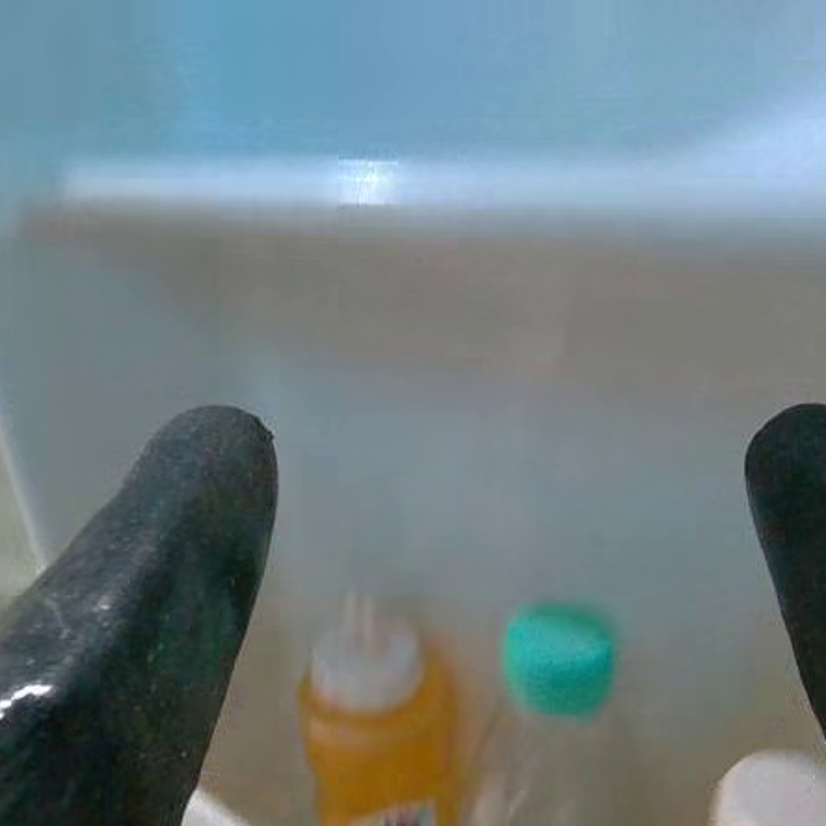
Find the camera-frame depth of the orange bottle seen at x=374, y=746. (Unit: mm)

236 millimetres

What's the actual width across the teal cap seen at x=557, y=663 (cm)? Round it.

3 centimetres

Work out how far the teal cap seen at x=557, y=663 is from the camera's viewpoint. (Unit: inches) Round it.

7 inches

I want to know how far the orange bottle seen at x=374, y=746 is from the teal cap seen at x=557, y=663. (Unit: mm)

93 millimetres

